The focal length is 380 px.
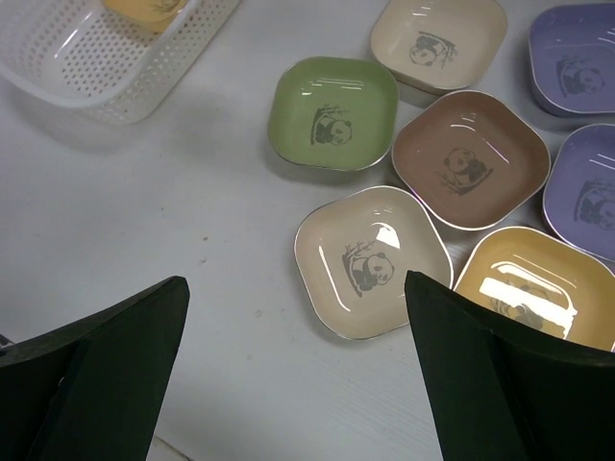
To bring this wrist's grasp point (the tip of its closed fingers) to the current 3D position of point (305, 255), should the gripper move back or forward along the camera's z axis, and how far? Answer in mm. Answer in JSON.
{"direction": "forward", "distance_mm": 272}

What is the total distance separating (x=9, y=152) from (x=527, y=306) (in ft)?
2.17

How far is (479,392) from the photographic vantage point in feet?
0.28

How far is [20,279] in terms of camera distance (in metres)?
0.45

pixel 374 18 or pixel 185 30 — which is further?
pixel 374 18

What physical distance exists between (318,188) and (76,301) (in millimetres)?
310

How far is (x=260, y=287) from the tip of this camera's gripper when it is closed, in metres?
0.28

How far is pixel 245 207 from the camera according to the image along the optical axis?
0.45 m

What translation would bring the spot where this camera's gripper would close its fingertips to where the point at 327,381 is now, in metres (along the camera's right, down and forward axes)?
(0.023, 0.132, 0.236)

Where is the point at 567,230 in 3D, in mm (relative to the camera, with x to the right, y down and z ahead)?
(271, -2, 394)

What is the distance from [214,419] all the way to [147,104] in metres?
0.37

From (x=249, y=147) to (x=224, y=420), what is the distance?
307mm

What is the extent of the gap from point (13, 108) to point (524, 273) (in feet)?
2.23

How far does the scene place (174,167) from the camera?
0.47 m

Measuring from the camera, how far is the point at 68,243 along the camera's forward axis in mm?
458

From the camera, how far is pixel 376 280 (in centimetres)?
40.6

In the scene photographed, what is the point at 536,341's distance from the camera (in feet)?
0.26

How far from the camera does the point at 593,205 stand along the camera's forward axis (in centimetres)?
40.0

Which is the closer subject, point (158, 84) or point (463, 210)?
point (463, 210)

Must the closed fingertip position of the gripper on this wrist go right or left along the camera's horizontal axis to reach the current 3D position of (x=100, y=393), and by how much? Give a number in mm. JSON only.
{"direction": "left", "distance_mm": 43}

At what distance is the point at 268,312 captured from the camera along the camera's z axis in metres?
0.41

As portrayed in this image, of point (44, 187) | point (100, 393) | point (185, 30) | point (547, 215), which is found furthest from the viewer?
point (44, 187)

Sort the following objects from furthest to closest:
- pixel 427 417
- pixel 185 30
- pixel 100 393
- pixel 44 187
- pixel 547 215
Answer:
pixel 44 187, pixel 185 30, pixel 547 215, pixel 427 417, pixel 100 393

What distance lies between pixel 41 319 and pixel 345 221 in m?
0.37

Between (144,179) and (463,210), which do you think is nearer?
(463,210)

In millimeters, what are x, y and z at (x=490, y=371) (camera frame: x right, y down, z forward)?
(38, 29, 80)

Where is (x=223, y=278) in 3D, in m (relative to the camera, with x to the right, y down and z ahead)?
(-0.096, 0.050, 0.425)
